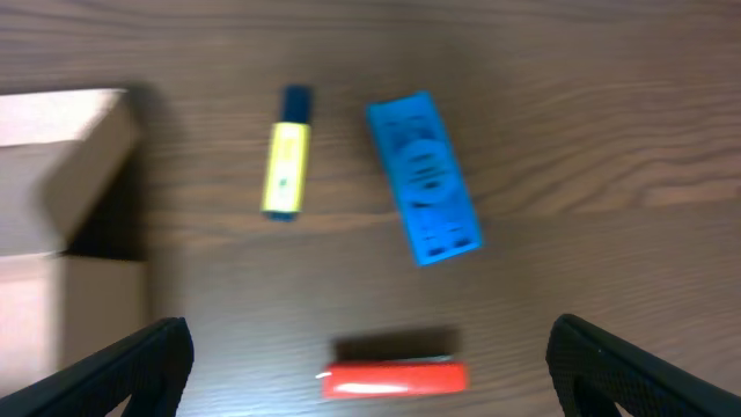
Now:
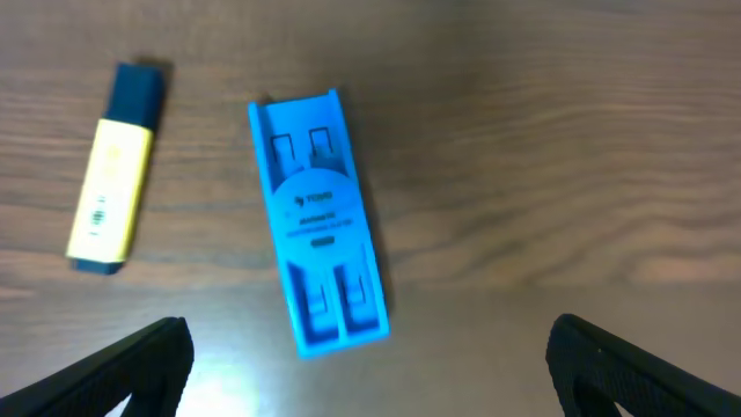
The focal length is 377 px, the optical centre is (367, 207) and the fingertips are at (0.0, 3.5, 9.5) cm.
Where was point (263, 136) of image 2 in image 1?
[381, 123]
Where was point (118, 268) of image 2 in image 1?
[295, 217]
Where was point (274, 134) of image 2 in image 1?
[387, 123]
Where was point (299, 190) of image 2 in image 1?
[410, 154]
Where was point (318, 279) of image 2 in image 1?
[430, 212]
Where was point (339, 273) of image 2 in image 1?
[444, 208]
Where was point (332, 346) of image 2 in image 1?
[442, 257]
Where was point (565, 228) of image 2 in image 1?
[588, 171]
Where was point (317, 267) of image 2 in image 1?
[430, 203]
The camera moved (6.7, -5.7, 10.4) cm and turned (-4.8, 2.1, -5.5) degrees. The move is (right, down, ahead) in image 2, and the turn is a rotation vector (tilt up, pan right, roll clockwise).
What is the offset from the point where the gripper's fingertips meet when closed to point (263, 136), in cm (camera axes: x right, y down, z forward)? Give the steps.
Match in image 1: (381, 123)
Lens distortion: small
With the camera's turn undone = (381, 123) rotated by (4.8, -2.1, 5.5) degrees = (377, 90)
Parallax in x = 377 − 263 = 114 px
Pixels from centre = 377 − 367 = 10 px
Depth = (focal length × move right − pixels from centre × move ahead) ÷ parallax = (377 × 6.7 − 10 × 10.4) ÷ 114 = (2525.9 − 104) ÷ 114 = 2421.9 ÷ 114 = 21.2 cm
Right of the camera = (x − centre x) × depth ÷ focal length = (263 − 367) × 21.2 ÷ 377 = -5.8 cm
Down from the camera = (y − centre y) × depth ÷ focal length = (136 − 207) × 21.2 ÷ 377 = -4.0 cm
From the fingertips = (right, down, depth) − fingertips = (-5.8, -4.0, 21.2) − (0.0, 3.5, 9.5) = (-5.8, -7.5, 11.7) cm
Between the fingers? no
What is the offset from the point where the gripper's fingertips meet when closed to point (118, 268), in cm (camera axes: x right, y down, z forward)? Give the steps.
Match in image 1: (295, 217)
Lens distortion: small
With the camera's turn undone = (295, 217) rotated by (4.8, -2.1, 5.5) degrees = (281, 178)
Parallax in x = 281 − 118 = 163 px
Pixels from centre = 281 − 367 = -86 px
Depth = (focal length × move right − pixels from centre × move ahead) ÷ parallax = (377 × 6.7 − (-86) × 10.4) ÷ 163 = (2525.9 − (-894.4)) ÷ 163 = 3420.3 ÷ 163 = 21.0 cm
Right of the camera = (x − centre x) × depth ÷ focal length = (118 − 367) × 21.0 ÷ 377 = -13.9 cm
Down from the camera = (y − centre y) × depth ÷ focal length = (268 − 207) × 21.0 ÷ 377 = 3.4 cm
From the fingertips = (right, down, depth) − fingertips = (-13.9, 3.4, 21.0) − (0.0, 3.5, 9.5) = (-13.9, -0.1, 11.5) cm
Between the fingers? no
